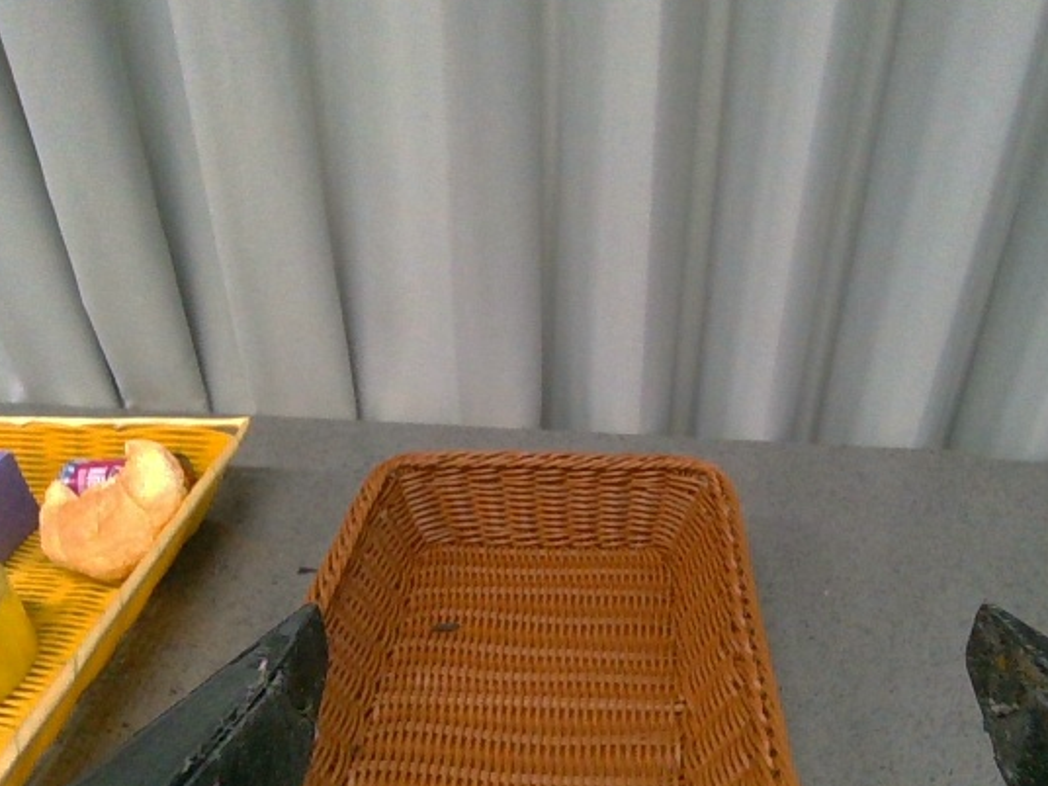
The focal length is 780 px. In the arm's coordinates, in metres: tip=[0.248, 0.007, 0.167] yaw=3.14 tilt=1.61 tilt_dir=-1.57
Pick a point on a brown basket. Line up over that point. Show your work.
Brown basket: at (753, 618)
Spot straight below the gripper: below the picture
Offset right in the picture ≈ 0.084 m
Offset up in the picture ≈ 0.241 m
Picture right, in the arm's axes = (cos(yaw), sin(yaw)) = (cos(3.14), sin(3.14)) = (-1.000, 0.002)
Picture up, in the arm's axes = (-sin(yaw), cos(yaw)) = (-0.002, -1.000)
Move = offset right × picture right + offset up × picture up = 0.084 × (-1.000, 0.002) + 0.241 × (-0.002, -1.000) = (-0.084, -0.241) m
Goal = tip + move = (0.248, 0.007) + (-0.084, -0.241) = (0.164, -0.234) m
Distance to move = √((-0.084)² + (-0.241)²) = 0.255 m
Lined up before moving (within 0.02 m)? 0.255 ≥ 0.02, so no
